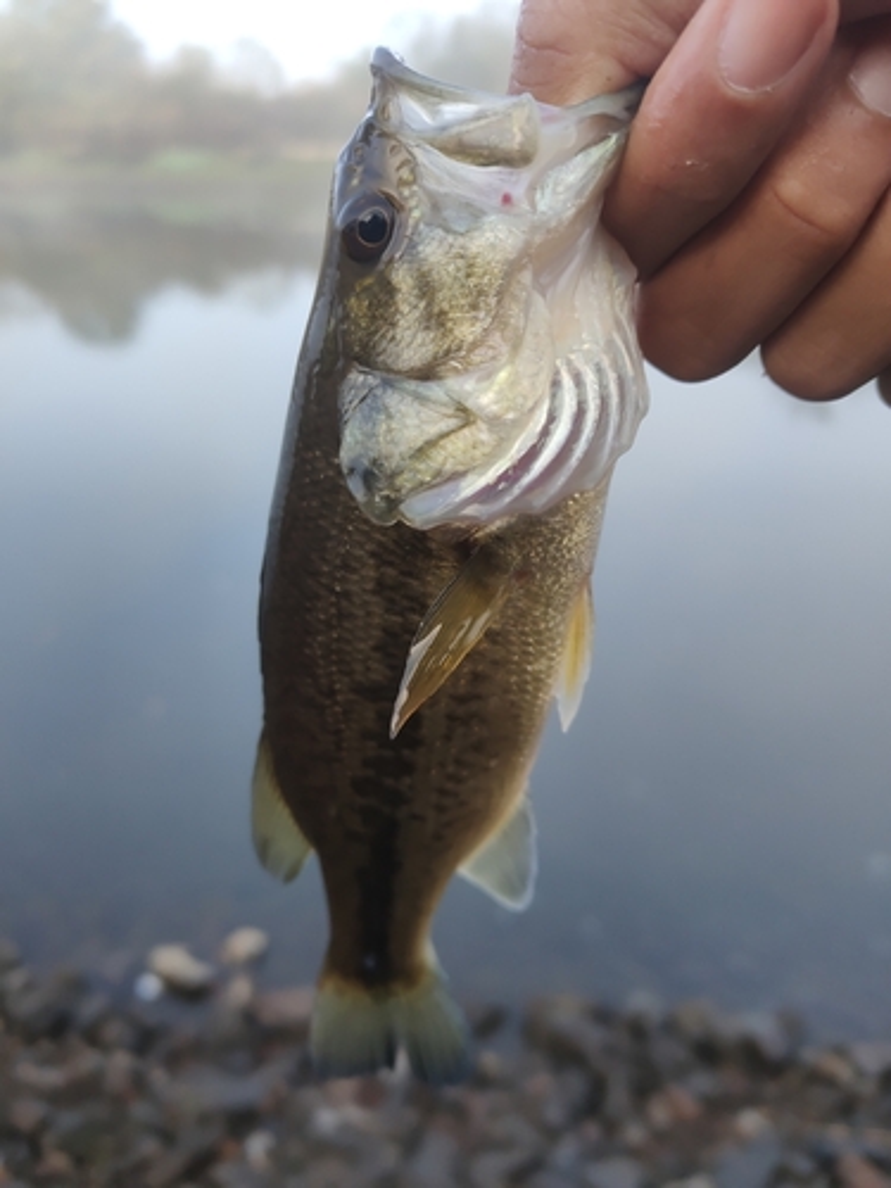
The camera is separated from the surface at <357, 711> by 18.9 cm.
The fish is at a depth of 17.1 cm.
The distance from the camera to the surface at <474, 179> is 15.9 cm.
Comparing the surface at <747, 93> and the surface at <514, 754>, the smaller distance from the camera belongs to the surface at <747, 93>.
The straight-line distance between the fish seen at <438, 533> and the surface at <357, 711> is 3.7 cm.
